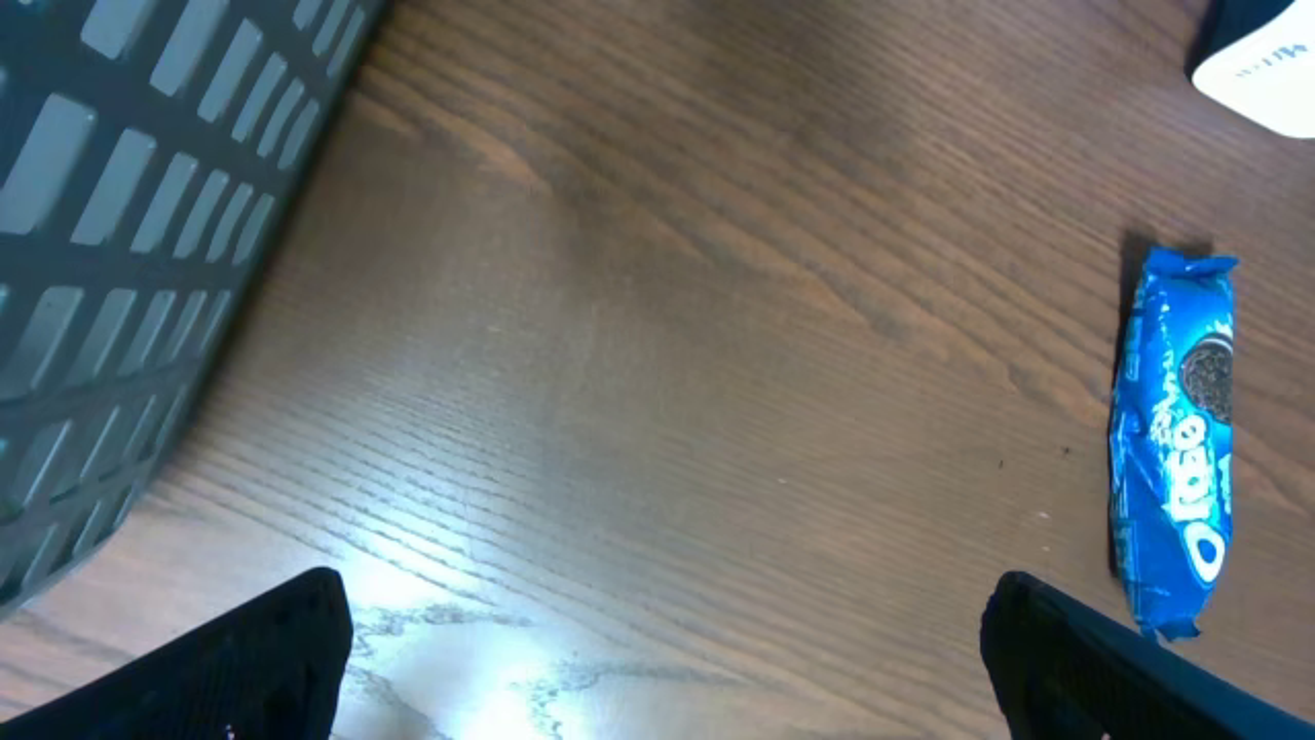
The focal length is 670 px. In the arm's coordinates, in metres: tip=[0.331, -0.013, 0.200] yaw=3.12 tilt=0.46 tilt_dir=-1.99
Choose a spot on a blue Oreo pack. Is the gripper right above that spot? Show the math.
Blue Oreo pack: at (1172, 422)
Going straight down, the gripper lands at: (570, 432)
Offset right in the image ≈ 0.296 m
Offset up in the image ≈ 0.004 m
Image right, in the arm's axes = (cos(yaw), sin(yaw)) = (cos(3.12), sin(3.12)) = (-1.000, 0.022)
Image up, in the arm's axes = (-sin(yaw), cos(yaw)) = (-0.022, -1.000)
Move = offset right × image right + offset up × image up = 0.296 × (-1.000, 0.022) + 0.004 × (-0.022, -1.000) = (-0.296, 0.003) m
Target = tip + move = (0.331, -0.013) + (-0.296, 0.003) = (0.035, -0.010) m
Length of the move = √((-0.296)² + 0.003²) = 0.296 m
Lined up (within 0.02 m)? 0.296 ≥ 0.02, so no
